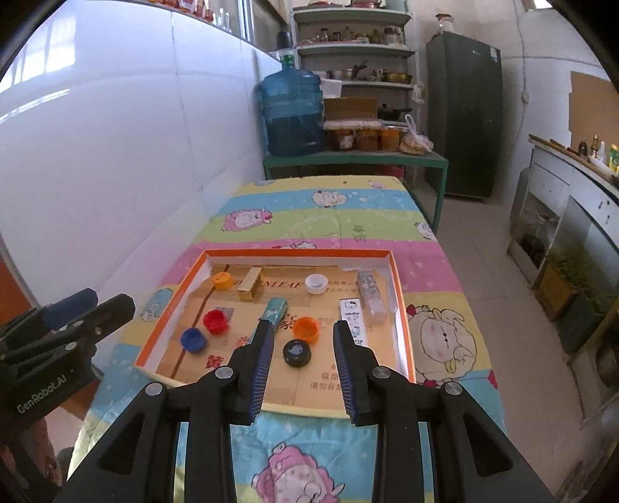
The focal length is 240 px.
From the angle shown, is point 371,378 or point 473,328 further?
point 473,328

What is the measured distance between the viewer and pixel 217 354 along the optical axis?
0.256 metres

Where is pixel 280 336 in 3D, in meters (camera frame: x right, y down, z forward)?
(-0.029, 0.084, 0.271)

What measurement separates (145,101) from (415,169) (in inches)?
82.57

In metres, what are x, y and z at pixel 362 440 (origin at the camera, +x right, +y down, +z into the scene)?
(0.052, 0.160, 0.170)

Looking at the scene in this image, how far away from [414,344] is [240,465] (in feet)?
0.744

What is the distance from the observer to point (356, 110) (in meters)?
0.905

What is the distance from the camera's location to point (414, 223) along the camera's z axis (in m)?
0.455

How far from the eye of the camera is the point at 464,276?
103.8cm

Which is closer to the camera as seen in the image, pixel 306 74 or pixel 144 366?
pixel 144 366

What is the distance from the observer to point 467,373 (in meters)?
0.202

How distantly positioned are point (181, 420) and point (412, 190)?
7.227 feet

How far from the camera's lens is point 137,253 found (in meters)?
0.333

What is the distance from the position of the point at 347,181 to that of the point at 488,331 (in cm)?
84.5

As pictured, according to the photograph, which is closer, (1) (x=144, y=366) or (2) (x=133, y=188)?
(1) (x=144, y=366)

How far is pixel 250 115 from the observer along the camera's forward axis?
77.8cm

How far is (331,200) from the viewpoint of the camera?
0.568 meters
